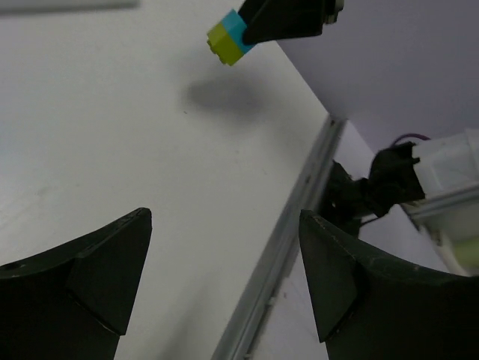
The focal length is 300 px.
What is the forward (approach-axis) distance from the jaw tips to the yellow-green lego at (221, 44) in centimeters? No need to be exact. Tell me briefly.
Roughly 22 cm ahead of the tips.

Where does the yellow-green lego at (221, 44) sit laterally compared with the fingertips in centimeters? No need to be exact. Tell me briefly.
Probably 1 cm left.

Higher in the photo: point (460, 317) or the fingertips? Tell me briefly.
In the photo, the fingertips appear higher than point (460, 317).

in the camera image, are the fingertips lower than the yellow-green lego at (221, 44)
Yes.

